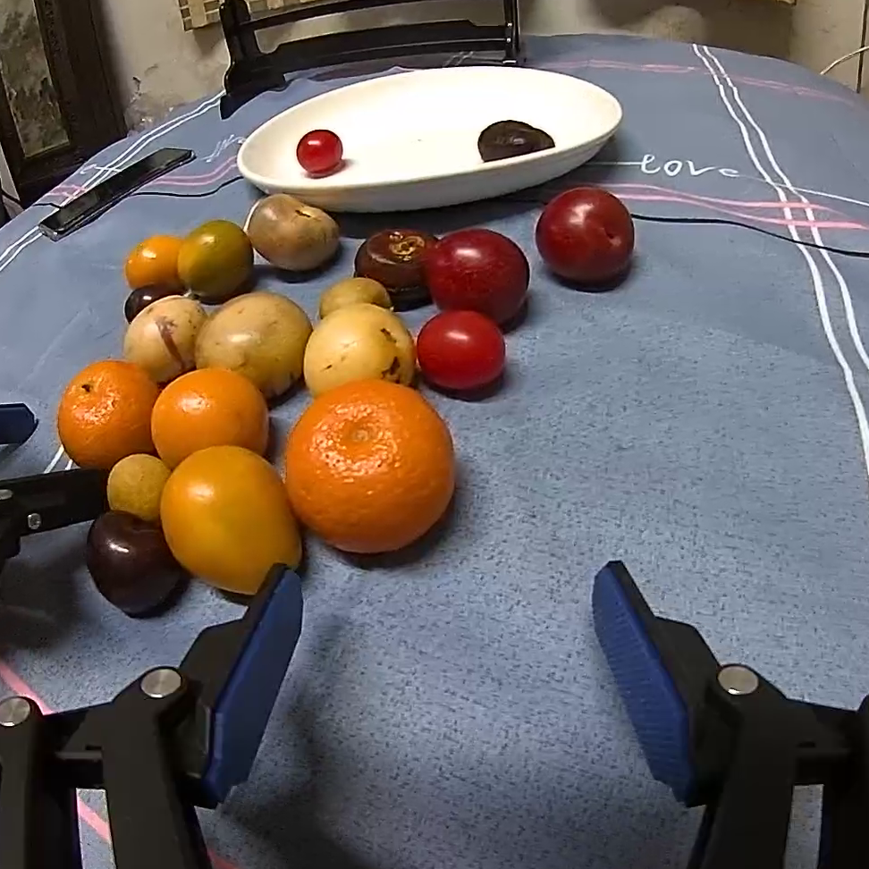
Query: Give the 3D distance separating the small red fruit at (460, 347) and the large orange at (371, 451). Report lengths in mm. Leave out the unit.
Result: 59
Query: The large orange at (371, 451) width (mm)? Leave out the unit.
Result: 42
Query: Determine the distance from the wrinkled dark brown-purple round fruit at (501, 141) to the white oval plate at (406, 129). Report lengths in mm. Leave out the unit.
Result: 123
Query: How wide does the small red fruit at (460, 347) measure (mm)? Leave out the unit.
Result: 29
